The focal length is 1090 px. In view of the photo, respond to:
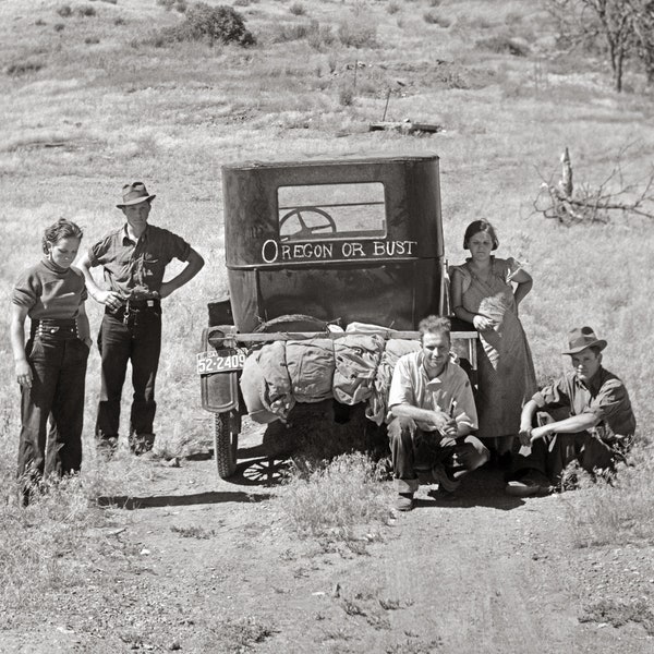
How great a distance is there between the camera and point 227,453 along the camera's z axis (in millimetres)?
7484

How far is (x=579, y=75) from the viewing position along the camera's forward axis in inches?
1642

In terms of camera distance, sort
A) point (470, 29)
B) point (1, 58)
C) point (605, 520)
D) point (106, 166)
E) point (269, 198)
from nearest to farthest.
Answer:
point (605, 520)
point (269, 198)
point (106, 166)
point (1, 58)
point (470, 29)

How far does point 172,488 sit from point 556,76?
120 feet

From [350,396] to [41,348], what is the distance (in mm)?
1912

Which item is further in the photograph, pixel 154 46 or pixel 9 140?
pixel 154 46

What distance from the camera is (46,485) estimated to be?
264 inches

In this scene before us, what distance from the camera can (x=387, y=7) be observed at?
52.7 metres

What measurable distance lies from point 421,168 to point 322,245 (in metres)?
0.89

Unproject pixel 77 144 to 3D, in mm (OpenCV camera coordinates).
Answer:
(-6244, -4577, 27281)

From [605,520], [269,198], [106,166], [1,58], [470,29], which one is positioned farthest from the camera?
[470,29]

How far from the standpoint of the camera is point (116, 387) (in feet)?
26.3

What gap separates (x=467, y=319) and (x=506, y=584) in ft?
7.97

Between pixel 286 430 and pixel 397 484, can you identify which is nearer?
pixel 397 484

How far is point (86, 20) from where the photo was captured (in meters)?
43.5

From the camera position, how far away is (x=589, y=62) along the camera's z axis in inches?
1750

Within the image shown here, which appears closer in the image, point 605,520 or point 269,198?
point 605,520

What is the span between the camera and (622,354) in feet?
35.0

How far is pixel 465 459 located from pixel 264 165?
2475 millimetres

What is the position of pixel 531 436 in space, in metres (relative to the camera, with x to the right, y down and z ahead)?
(1.29, 0.69, 6.87)

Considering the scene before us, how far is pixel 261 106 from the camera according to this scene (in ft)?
101

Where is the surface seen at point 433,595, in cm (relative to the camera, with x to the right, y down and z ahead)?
(53, 133, 539)

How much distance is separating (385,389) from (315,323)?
3.12ft
